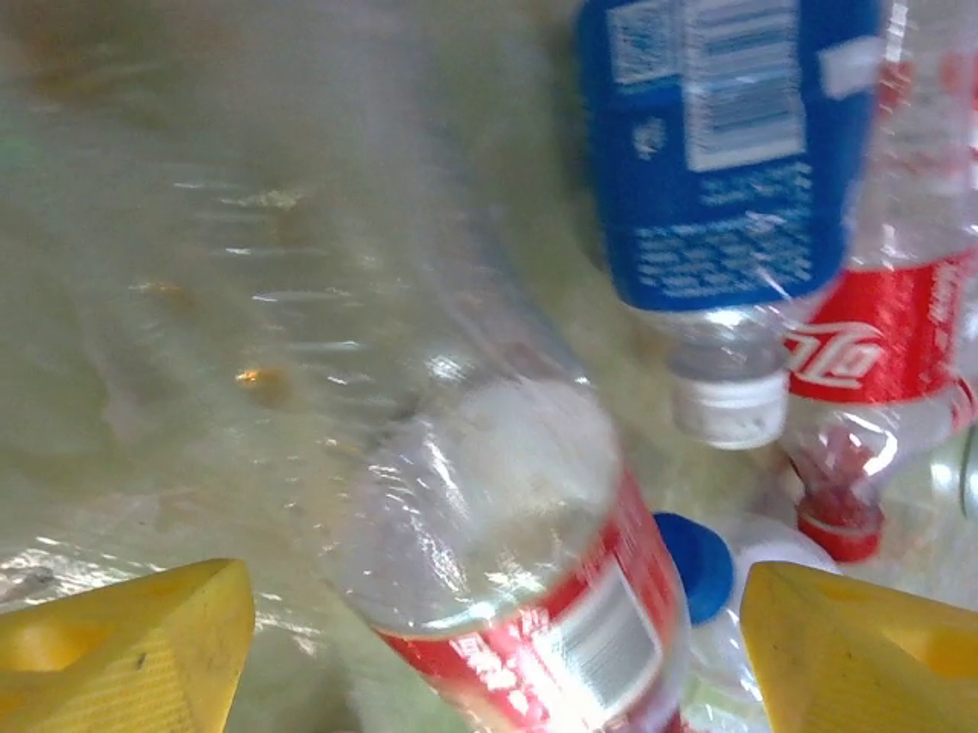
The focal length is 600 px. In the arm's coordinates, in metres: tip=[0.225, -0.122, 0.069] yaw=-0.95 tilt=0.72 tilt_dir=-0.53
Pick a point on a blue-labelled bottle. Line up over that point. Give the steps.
Blue-labelled bottle: pixel (718, 138)
Where the gripper would land: (495, 553)
Error right in the image ≈ 0.059 m
Error up in the image ≈ 0.066 m
Image right, in the arm's axes = (cos(yaw), sin(yaw)) = (cos(-0.95), sin(-0.95)) = (0.582, -0.813)
Image up, in the arm's axes = (-sin(yaw), cos(yaw)) = (0.813, 0.582)
Move = error right · image right + error up · image up = 0.059 · (0.582, -0.813) + 0.066 · (0.813, 0.582) = (0.088, -0.010) m
Goal = tip + move = (0.225, -0.122) + (0.088, -0.010) = (0.313, -0.132) m
Length of the move = √(0.088² + (-0.010)²) = 0.089 m
Lined up before moving (within 0.02 m)? 0.089 ≥ 0.02, so no
